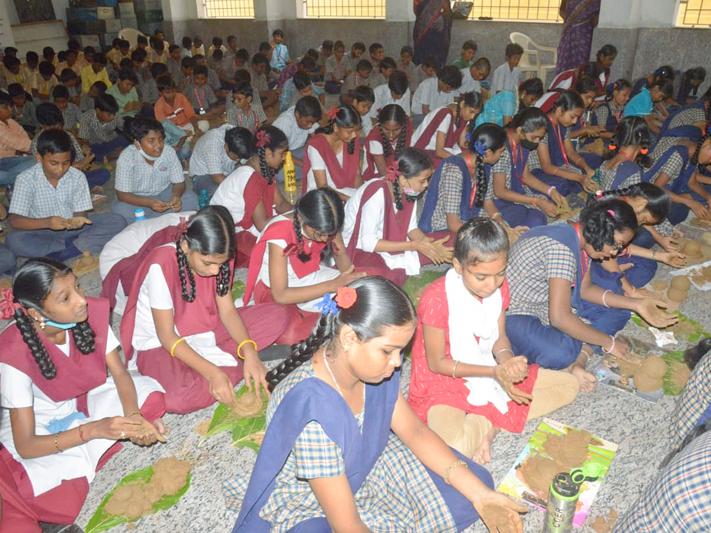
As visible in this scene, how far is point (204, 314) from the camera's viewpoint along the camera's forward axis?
2.61m

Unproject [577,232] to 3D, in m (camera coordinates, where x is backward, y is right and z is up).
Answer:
(-2.57, 1.04, 0.16)

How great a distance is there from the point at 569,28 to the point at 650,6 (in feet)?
3.81

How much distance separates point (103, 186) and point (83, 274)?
2073 millimetres

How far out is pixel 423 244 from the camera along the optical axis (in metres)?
3.33

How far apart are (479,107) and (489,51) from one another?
505 centimetres

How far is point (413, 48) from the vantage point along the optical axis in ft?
31.9

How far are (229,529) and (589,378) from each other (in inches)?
69.4

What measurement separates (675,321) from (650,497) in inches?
73.1

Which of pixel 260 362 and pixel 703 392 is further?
pixel 260 362

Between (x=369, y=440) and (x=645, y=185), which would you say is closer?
(x=369, y=440)

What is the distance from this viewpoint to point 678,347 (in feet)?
9.69

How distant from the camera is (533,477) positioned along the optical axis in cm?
212

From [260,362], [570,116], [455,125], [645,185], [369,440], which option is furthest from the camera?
[455,125]

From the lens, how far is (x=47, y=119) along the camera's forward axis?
16.1 feet

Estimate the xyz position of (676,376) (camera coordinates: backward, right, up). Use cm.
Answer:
(-265, 154, -53)

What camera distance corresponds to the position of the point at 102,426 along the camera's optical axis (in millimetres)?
1984

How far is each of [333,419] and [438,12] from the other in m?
9.13

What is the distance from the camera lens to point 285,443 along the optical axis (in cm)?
148

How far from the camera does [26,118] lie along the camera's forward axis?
21.6 ft

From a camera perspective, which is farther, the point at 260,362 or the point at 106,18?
the point at 106,18

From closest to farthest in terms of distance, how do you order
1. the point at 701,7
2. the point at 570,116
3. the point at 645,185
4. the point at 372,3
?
the point at 645,185, the point at 570,116, the point at 701,7, the point at 372,3

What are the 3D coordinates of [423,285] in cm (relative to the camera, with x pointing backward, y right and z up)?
(-360, 44, -12)
